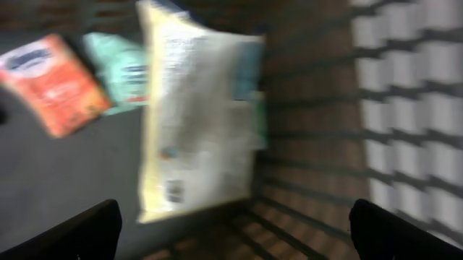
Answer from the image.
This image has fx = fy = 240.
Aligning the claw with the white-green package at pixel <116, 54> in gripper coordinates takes 11 centimetres left and 4 centimetres up.
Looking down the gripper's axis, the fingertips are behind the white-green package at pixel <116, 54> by 15 centimetres.
